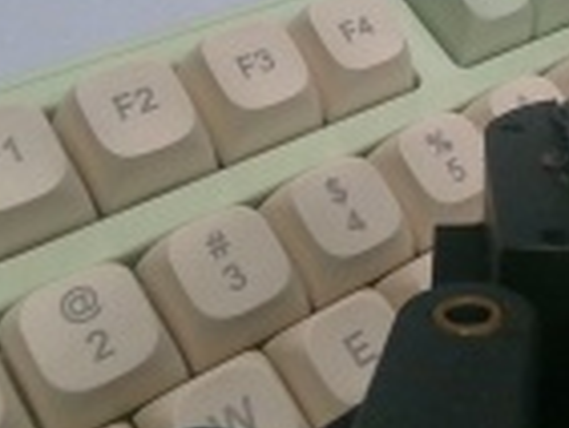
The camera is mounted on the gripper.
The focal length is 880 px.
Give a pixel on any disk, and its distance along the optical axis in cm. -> I don't see the disk anywhere in the frame.
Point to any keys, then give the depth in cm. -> [223, 86], 13.4 cm
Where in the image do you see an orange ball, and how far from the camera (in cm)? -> I can't spot any orange ball.
